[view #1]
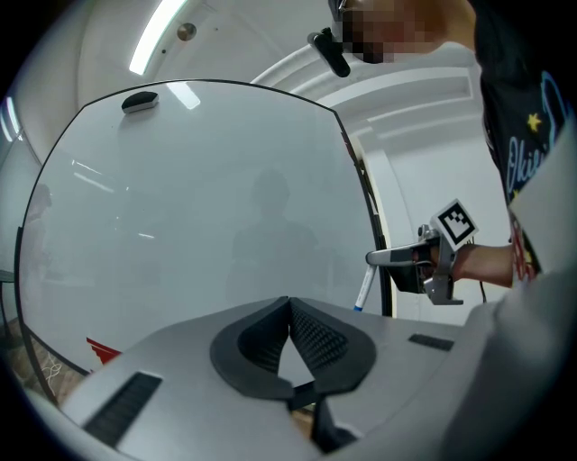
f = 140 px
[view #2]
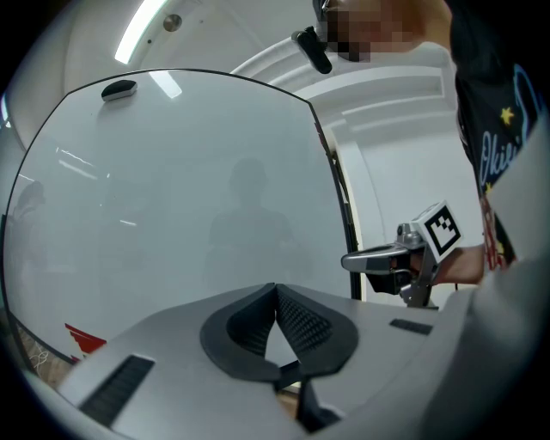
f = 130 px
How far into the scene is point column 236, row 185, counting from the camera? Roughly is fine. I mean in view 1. Approximately 249 millimetres
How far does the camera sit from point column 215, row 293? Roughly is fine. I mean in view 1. Approximately 193 millimetres
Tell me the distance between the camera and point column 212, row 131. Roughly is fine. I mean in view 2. Approximately 248 millimetres
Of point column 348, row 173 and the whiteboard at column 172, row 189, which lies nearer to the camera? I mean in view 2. The whiteboard at column 172, row 189
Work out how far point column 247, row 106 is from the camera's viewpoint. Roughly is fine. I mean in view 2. Approximately 310 millimetres
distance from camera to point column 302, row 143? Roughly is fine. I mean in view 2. Approximately 361 millimetres
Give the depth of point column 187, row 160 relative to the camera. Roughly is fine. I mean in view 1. Approximately 222 millimetres
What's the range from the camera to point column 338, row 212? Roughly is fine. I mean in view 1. Approximately 322 millimetres
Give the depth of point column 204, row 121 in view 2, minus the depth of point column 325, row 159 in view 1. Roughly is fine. -110 millimetres
